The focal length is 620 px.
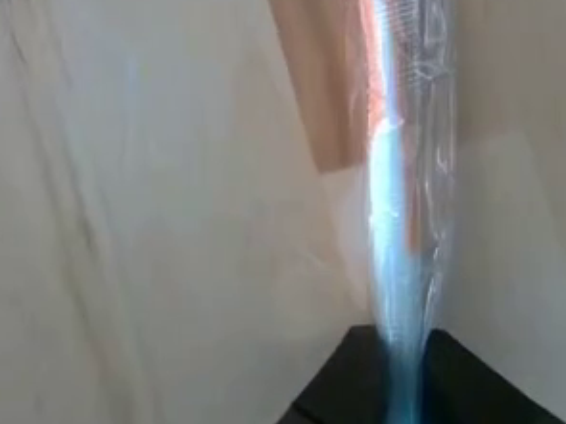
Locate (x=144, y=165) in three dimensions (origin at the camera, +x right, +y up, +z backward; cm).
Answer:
(-1.8, 0.6, -8.6)

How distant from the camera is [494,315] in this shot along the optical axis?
0.301 ft

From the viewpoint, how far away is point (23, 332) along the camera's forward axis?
0.268 feet

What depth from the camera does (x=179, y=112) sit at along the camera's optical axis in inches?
3.48

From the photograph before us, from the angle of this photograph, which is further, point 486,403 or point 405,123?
point 405,123

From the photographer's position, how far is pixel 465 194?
9.3cm

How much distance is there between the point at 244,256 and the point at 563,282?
5.1 cm

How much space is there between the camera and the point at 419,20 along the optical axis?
0.313ft

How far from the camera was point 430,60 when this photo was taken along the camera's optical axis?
9.5 centimetres

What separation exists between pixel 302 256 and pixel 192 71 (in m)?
0.030

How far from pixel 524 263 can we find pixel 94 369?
0.211 feet

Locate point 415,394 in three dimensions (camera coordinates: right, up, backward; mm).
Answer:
(19, -27, -87)

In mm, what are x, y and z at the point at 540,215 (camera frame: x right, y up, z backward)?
(41, -1, -95)

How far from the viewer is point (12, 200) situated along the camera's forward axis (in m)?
0.083

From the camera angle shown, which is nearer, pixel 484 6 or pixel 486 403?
pixel 486 403

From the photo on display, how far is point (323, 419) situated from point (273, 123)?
0.138 ft

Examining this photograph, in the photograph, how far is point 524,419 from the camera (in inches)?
2.68

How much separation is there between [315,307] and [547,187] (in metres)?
0.042

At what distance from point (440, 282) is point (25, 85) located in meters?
0.063

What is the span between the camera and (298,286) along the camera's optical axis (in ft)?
0.285
